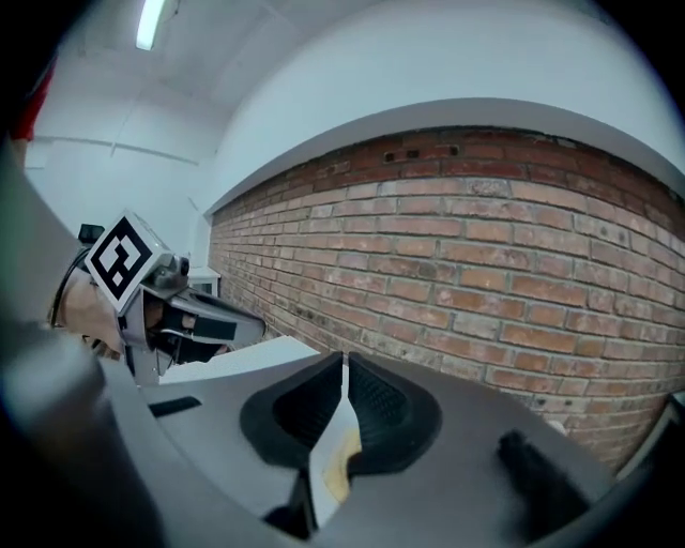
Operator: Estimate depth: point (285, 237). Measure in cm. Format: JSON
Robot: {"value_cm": 74.4}
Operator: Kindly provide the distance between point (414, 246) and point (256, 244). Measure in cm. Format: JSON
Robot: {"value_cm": 90.0}
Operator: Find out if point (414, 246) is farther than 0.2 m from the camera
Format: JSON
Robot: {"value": true}
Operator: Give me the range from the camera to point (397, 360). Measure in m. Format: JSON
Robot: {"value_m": 0.430}
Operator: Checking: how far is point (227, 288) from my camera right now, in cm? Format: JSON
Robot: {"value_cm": 123.6}
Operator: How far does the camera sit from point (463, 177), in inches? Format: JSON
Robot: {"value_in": 13.2}
